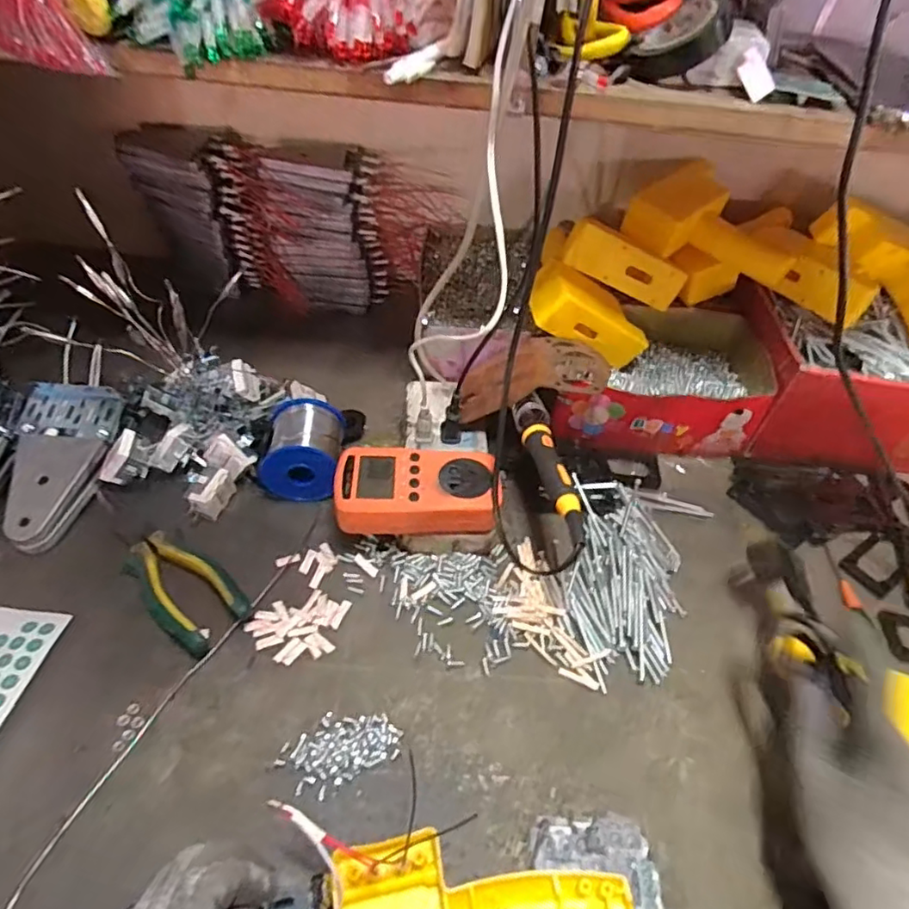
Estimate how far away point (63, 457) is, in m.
0.47
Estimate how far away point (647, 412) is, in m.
0.57
